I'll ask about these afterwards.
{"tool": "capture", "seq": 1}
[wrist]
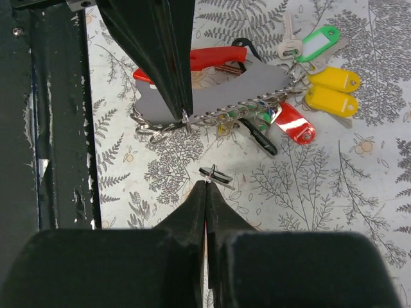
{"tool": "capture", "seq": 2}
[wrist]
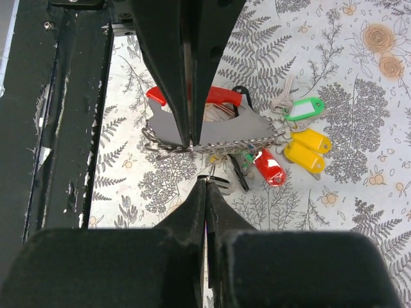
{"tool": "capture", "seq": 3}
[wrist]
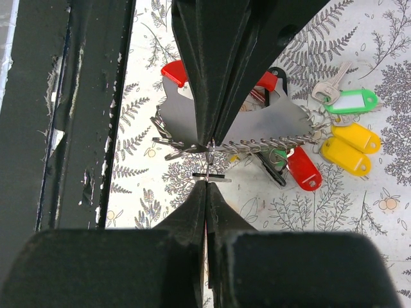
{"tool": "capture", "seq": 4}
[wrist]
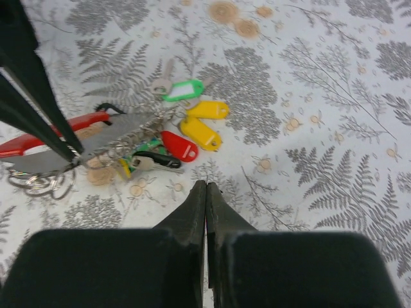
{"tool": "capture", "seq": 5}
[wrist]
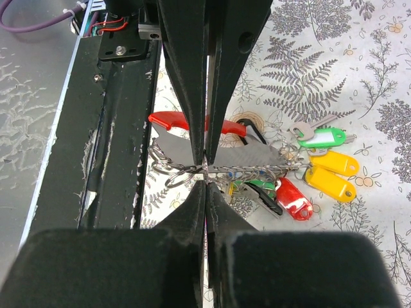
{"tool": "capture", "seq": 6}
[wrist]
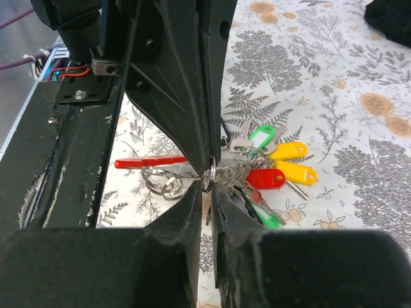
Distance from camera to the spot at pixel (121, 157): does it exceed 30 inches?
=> No.
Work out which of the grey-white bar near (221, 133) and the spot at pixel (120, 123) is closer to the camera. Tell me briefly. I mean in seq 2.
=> Looks like the grey-white bar near (221, 133).
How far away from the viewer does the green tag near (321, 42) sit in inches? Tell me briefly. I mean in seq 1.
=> Somewhere near 9.7 inches.
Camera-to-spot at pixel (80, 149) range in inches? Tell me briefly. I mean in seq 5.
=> Looks like 11.9 inches.
